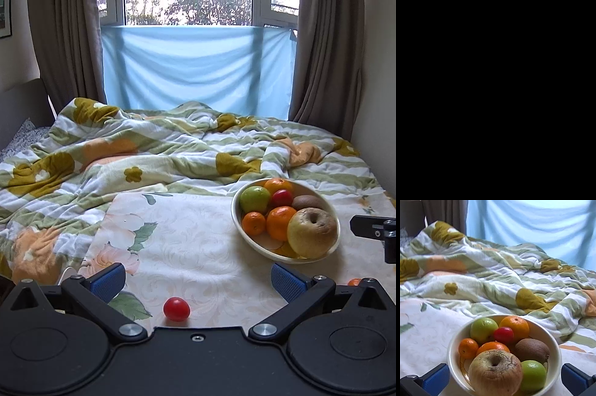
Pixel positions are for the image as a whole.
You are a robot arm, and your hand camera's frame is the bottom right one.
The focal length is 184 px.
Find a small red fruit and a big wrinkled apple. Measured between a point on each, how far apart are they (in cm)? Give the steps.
Small red fruit: pixel (503, 335), depth ≈ 30.6 cm
Big wrinkled apple: pixel (495, 375), depth ≈ 20.8 cm
Gap across the image ≈ 4.1 cm
Depth gap = 30.6 − 20.8 = 9.8 cm
Straight-line distance = √(gap across the image² + depth gap²) = √(4.1² + 9.8²) = 10.6 cm
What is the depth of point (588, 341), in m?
0.63
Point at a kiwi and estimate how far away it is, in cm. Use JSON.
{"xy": [532, 350], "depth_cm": 29.8}
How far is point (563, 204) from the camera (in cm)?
111.7
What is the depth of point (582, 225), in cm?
115.3
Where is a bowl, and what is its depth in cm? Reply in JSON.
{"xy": [554, 358], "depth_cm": 30.8}
